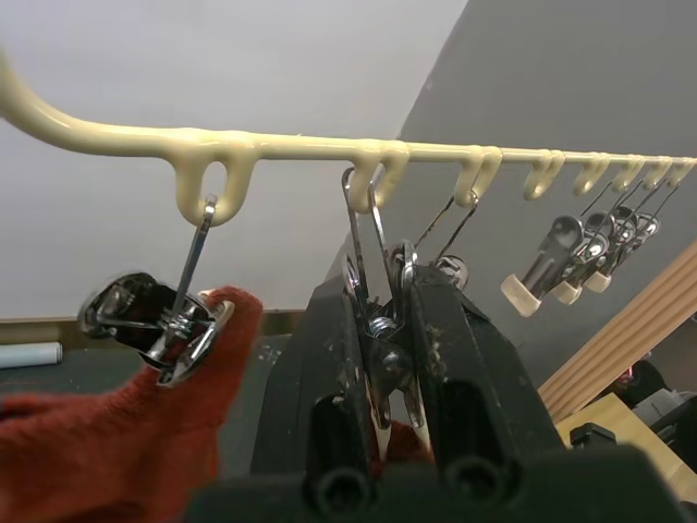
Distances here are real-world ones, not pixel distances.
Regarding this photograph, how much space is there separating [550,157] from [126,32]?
25.36 inches

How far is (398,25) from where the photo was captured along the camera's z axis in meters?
0.760

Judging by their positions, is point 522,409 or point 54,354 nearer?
point 522,409

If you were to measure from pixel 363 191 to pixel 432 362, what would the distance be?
0.177 ft

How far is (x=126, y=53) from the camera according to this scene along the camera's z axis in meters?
0.610

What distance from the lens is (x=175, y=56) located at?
0.638 meters

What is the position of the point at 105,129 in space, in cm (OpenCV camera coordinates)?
(-4.8, -2.5, 8.1)

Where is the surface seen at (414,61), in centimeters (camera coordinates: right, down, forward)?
(10.8, -37.8, 82.7)

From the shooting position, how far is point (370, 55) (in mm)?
776

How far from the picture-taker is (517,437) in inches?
2.37

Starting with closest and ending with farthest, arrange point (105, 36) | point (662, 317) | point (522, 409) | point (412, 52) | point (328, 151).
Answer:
point (522, 409) < point (328, 151) < point (662, 317) < point (105, 36) < point (412, 52)

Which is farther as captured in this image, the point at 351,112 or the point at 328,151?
the point at 351,112

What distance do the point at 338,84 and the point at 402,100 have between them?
0.504 ft

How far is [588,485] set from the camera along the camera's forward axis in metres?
0.049

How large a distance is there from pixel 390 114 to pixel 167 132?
857mm

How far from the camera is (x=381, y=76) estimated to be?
32.28 inches

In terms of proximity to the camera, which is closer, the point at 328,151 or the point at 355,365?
the point at 355,365

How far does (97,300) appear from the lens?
15.4cm

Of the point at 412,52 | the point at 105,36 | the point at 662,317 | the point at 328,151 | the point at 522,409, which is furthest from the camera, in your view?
the point at 412,52

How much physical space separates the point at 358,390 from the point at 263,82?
74.9cm

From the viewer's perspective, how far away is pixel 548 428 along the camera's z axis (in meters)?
0.063

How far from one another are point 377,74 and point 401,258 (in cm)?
79.4

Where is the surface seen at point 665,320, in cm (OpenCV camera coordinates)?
(26.6, 5.4, 37.4)
